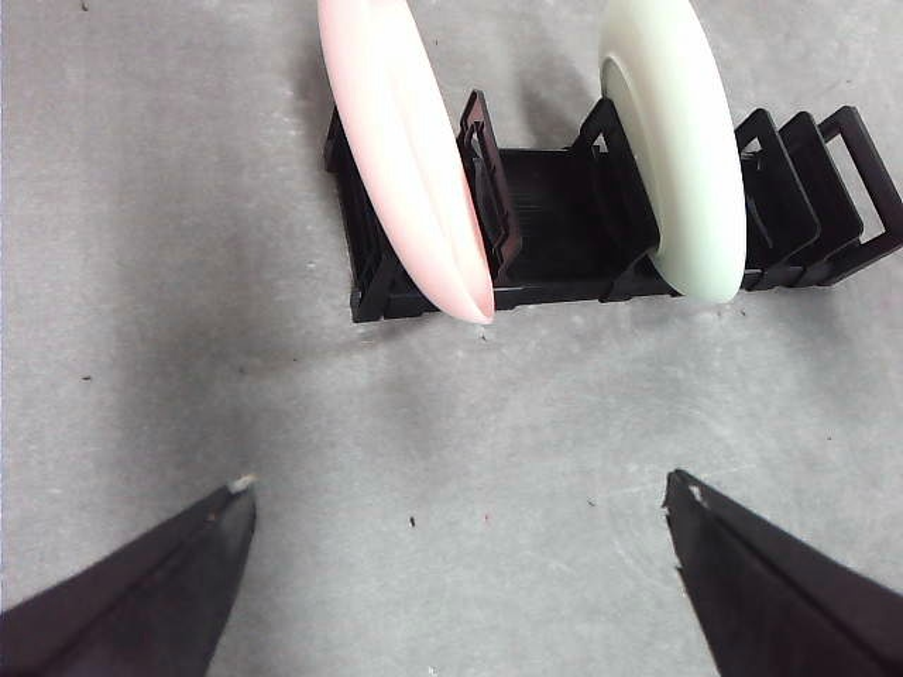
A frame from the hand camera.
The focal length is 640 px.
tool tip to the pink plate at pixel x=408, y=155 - 6.4 in
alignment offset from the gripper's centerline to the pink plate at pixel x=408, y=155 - left: 0.9 in, up: 2.0 in
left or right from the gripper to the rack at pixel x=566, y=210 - right
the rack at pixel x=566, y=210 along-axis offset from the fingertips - 13.9 in
